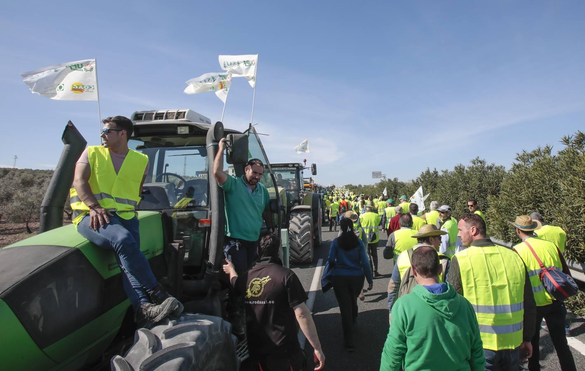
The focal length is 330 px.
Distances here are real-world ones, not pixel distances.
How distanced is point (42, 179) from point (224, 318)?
48.2m

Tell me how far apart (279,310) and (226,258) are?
0.92 metres

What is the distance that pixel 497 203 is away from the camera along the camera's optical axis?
9227 millimetres

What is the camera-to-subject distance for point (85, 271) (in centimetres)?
197

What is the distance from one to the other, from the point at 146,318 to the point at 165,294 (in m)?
0.17

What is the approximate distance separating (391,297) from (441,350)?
76.3 inches

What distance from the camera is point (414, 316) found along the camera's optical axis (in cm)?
211

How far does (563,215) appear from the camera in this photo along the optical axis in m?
5.97

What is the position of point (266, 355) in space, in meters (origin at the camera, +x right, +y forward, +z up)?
(-0.20, 2.60, -1.32)

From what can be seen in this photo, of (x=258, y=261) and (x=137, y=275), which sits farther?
(x=258, y=261)

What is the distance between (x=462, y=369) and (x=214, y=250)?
197cm

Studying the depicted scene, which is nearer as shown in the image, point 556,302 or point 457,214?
point 556,302

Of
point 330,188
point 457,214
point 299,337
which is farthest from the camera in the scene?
point 330,188

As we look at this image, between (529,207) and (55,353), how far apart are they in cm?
864

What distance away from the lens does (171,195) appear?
3.27m

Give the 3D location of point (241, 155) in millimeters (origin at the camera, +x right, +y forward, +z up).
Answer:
(-456, 2984, 270)

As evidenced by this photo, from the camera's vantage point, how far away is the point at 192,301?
2.79m

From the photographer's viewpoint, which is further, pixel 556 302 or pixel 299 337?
pixel 299 337

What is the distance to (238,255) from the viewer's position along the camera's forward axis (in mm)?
3328

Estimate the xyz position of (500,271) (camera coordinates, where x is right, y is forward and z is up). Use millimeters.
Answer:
(1658, 2666, -685)

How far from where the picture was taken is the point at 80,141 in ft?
7.94

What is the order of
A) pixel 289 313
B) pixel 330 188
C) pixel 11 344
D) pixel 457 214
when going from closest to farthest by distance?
pixel 11 344 < pixel 289 313 < pixel 457 214 < pixel 330 188

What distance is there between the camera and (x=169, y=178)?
351cm
